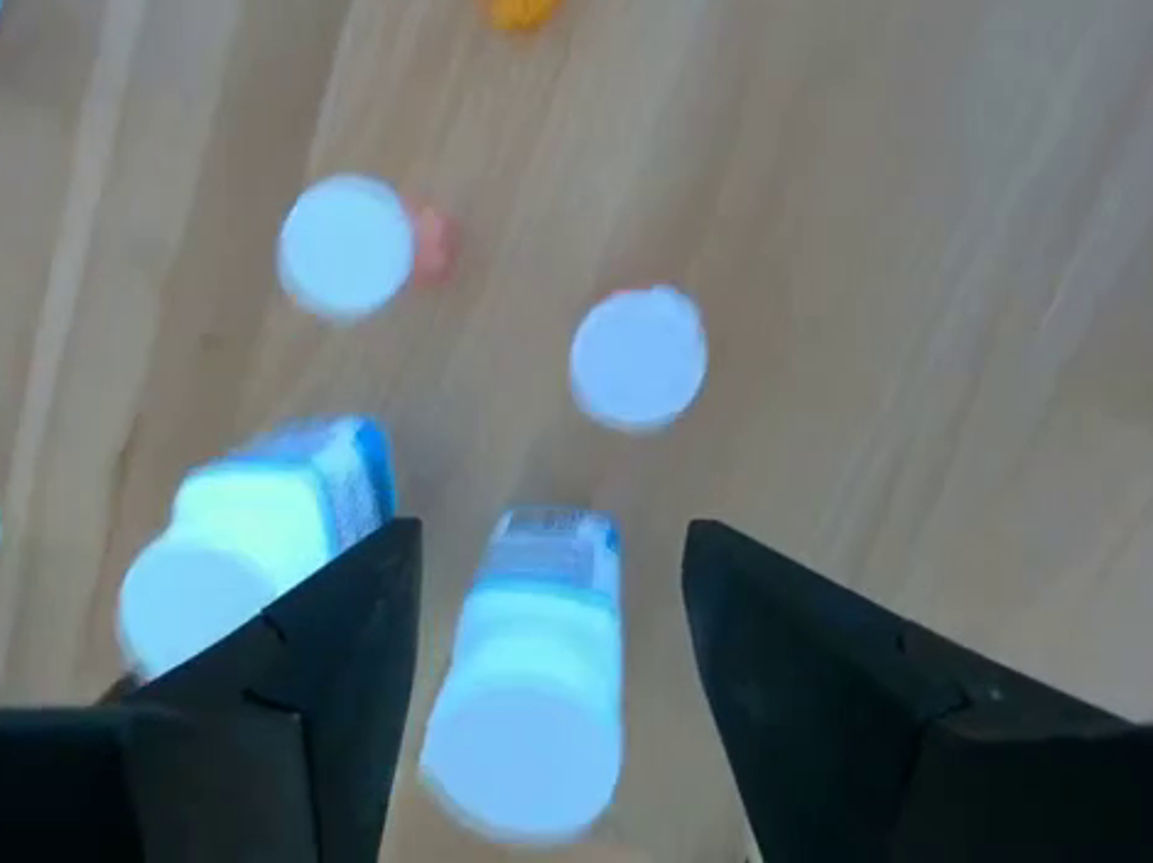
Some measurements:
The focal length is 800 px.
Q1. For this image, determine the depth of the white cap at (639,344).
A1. 16.0 centimetres

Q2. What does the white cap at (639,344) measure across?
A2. 2.7 centimetres

